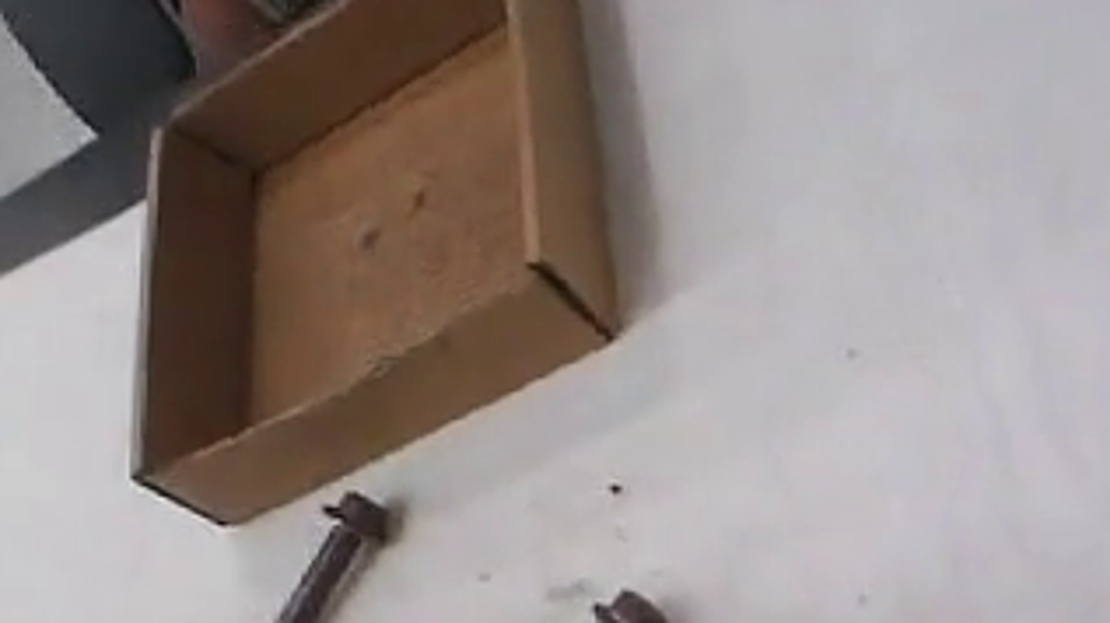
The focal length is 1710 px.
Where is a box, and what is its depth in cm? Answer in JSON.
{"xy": [379, 243], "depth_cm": 55.3}
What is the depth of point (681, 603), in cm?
41.8
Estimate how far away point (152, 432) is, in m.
0.530
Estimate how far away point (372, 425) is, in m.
0.493
